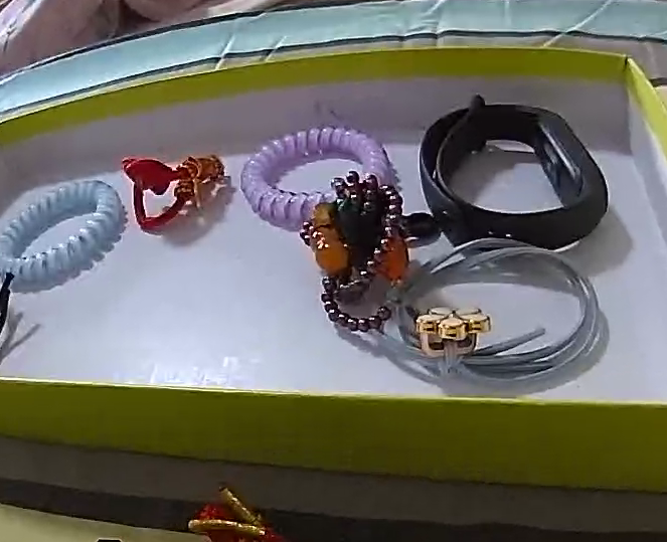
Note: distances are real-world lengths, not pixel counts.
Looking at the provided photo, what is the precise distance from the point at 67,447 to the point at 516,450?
114mm

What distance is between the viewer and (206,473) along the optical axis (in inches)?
5.48

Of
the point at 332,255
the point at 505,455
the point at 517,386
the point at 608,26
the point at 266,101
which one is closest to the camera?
the point at 505,455

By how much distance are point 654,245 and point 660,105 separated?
0.045m

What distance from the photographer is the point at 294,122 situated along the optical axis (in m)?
0.241

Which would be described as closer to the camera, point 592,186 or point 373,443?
point 373,443

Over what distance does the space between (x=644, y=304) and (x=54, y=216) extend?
8.44 inches

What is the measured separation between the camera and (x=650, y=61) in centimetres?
26.4

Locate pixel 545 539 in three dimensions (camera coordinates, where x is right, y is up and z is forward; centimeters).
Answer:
(4.7, -5.3, 11.6)

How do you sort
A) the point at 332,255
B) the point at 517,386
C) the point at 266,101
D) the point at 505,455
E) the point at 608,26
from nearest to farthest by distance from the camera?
the point at 505,455 → the point at 517,386 → the point at 332,255 → the point at 266,101 → the point at 608,26

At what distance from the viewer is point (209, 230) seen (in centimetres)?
20.7

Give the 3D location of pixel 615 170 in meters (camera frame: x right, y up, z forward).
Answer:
(0.100, 0.039, 0.202)

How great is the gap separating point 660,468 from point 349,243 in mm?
94

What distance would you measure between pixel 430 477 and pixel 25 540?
0.332 ft

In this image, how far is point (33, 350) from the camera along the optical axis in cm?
18.0

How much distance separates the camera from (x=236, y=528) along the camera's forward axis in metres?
0.122

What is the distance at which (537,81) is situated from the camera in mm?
213

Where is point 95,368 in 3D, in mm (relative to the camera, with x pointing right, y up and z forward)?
(-69, -27, 169)

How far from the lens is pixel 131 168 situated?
0.202 metres

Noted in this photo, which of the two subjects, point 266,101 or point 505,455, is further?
point 266,101

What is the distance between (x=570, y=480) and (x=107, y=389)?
0.329 feet

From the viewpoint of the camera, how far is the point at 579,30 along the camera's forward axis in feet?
0.963
